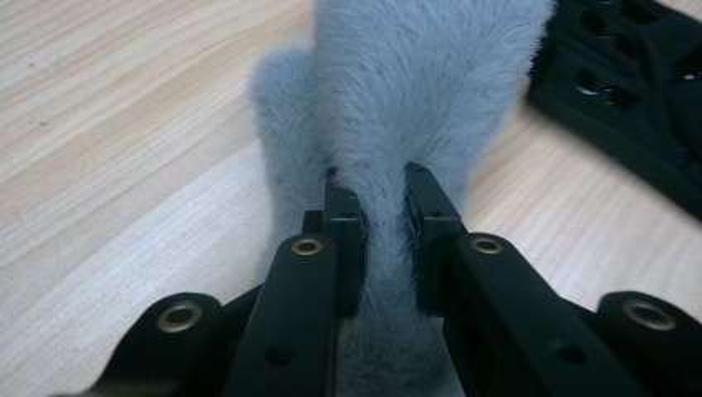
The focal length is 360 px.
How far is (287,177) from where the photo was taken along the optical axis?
14.1 centimetres

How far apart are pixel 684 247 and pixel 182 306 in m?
0.197

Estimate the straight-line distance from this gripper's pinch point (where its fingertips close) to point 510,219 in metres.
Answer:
0.072

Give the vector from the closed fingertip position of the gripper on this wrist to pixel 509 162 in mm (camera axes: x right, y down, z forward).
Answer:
(61, -18, 50)

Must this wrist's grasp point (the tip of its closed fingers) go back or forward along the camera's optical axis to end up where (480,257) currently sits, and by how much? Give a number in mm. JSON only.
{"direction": "back", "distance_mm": 41}

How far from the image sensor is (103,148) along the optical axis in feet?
0.494

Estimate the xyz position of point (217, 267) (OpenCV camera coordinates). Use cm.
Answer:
(-5.2, 2.7, 13.9)

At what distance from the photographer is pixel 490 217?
0.153 metres

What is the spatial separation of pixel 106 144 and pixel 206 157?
42 mm

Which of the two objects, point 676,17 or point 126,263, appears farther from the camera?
point 676,17

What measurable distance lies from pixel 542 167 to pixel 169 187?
0.162 m

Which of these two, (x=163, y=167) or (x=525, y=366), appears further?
(x=163, y=167)

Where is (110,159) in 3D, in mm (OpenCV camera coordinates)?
(-101, -16, 149)

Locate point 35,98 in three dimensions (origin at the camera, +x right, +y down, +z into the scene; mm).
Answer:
(-137, -44, 155)

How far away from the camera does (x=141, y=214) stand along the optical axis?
144mm

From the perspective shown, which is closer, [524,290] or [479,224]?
[524,290]

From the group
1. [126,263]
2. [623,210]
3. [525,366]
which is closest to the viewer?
[525,366]

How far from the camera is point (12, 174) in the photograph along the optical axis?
145mm

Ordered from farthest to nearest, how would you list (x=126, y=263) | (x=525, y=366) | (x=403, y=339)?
(x=126, y=263) > (x=403, y=339) > (x=525, y=366)

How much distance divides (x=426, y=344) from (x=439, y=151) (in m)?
0.062

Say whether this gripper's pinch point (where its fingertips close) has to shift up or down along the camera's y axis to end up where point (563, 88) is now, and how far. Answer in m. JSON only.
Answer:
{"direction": "up", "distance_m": 0.050}

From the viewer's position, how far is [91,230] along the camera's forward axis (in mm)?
140

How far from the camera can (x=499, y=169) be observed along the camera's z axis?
160mm

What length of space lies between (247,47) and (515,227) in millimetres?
147

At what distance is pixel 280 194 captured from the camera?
14.5 cm

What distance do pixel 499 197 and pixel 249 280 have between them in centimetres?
11.0

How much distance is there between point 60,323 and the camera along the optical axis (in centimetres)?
13.0
